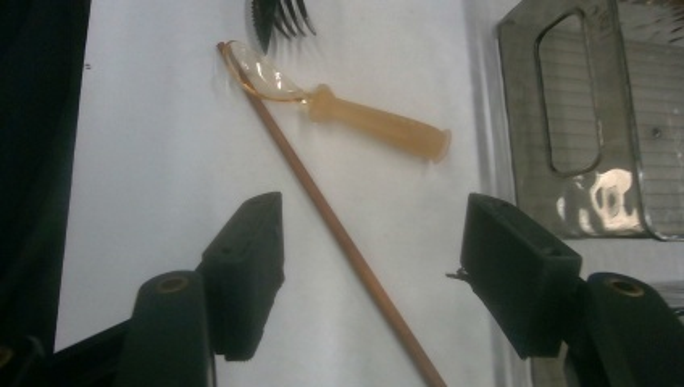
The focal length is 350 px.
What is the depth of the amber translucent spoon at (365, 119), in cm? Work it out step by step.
Actual span ~ 13.1 cm
Edges: (226, 60), (445, 153)
Span in the image = sqrt((445 - 226)**2 + (153 - 60)**2) = 238 px
Distance = focal length * actual span / span in the image = 350 * 13.1 / 238 = 19.3 cm
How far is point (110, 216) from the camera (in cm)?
16.4
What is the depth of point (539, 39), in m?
0.200
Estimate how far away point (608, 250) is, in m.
0.234
